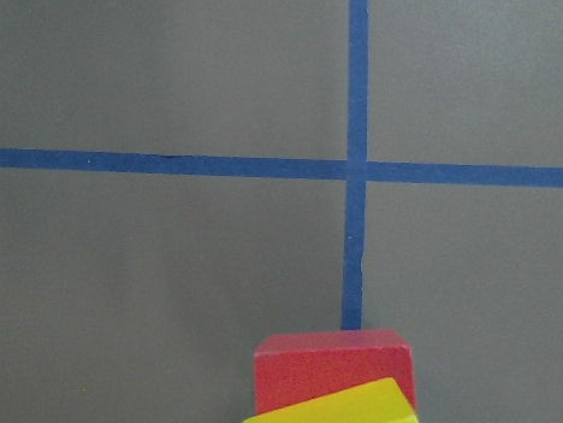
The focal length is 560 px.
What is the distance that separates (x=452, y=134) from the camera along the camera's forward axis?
27.9 centimetres

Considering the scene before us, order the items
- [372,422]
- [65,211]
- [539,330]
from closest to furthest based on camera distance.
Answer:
1. [372,422]
2. [539,330]
3. [65,211]

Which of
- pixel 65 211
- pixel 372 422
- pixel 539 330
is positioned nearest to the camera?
pixel 372 422

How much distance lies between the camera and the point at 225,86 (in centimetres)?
29.0

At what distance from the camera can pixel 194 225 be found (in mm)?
283

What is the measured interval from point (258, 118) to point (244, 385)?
0.133 metres

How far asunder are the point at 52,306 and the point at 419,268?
18.5cm

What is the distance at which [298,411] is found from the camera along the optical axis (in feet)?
0.553

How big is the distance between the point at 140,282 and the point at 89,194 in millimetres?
52

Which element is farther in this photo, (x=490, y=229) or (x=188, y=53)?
(x=188, y=53)

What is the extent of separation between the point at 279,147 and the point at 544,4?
15.4 centimetres

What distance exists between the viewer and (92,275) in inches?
11.20

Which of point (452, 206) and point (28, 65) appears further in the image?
point (28, 65)

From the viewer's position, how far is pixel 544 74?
27.9cm

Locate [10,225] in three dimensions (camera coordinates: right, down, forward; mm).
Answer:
(-139, 7, 290)

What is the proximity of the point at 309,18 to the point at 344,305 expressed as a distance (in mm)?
148

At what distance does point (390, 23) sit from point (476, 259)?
0.128m

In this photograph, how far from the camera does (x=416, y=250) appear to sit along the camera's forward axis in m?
0.274

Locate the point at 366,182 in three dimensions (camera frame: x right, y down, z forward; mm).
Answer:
(43, -14, 280)

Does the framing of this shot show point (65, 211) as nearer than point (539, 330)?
No

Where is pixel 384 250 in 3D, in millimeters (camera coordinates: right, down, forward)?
(51, 19, 275)

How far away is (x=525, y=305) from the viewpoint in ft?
0.878

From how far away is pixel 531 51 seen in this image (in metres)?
0.281
